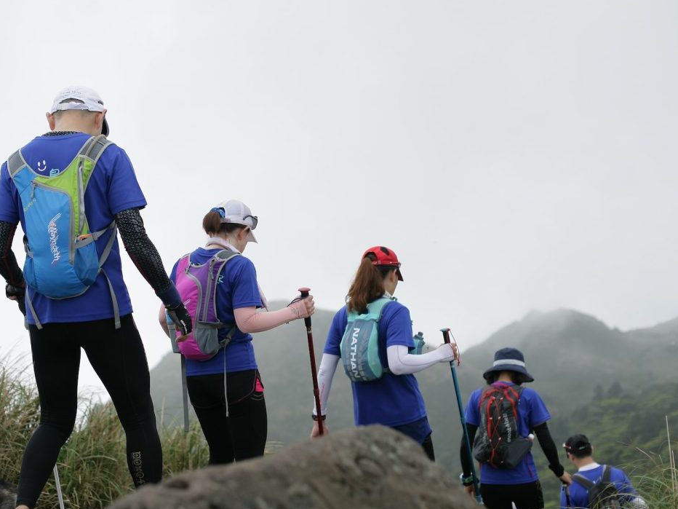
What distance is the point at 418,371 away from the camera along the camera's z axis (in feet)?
18.0

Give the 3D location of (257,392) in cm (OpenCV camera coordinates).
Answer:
(-53, 90, 515)

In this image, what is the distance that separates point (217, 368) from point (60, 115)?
6.06 ft

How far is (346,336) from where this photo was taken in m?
5.81

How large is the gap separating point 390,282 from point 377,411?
954 millimetres

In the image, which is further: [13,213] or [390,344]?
[390,344]

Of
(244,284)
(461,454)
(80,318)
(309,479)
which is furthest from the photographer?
(461,454)

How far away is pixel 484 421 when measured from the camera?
261 inches

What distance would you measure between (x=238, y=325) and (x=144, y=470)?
1.17 m

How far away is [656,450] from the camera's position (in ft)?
17.8

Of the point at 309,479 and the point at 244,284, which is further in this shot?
the point at 244,284

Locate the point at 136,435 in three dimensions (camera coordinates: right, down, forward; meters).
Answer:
(-1.07, 0.95, 4.16)

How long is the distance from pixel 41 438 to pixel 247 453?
4.62 ft

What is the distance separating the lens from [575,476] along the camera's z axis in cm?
745

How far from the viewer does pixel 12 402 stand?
291 inches

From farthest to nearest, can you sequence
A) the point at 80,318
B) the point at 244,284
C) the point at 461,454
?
the point at 461,454 → the point at 244,284 → the point at 80,318

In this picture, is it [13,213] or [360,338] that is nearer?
[13,213]

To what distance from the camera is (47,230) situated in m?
3.95

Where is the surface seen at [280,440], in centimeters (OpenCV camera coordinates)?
(-76, 241, 1021)

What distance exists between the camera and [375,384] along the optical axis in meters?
5.72

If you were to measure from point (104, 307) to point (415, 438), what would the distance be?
2512mm

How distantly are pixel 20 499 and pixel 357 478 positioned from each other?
2.35 m

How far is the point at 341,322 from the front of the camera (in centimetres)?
609
